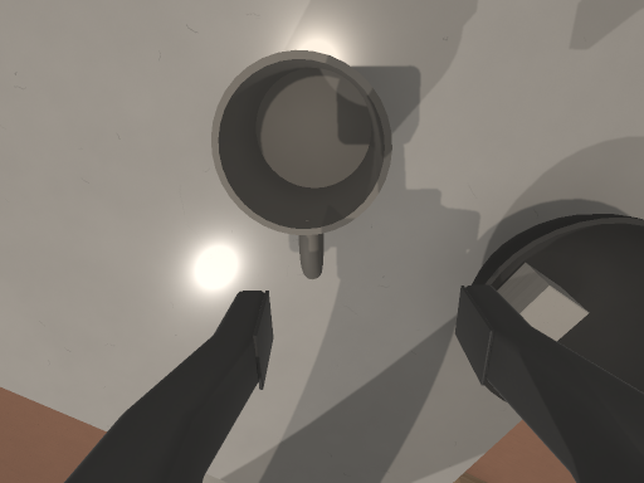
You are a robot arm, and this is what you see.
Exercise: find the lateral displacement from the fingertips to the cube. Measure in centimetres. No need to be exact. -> 11 right
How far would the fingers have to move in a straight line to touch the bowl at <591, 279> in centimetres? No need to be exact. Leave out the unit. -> 21
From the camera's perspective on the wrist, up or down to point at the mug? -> up
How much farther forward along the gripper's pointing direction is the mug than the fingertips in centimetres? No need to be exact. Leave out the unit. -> 13
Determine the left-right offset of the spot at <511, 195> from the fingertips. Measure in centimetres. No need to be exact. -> 10 right
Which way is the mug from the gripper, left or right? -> left
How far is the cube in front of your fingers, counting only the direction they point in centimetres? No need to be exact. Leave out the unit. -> 9
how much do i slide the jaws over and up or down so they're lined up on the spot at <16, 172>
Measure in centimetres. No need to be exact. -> 21 left, 1 up
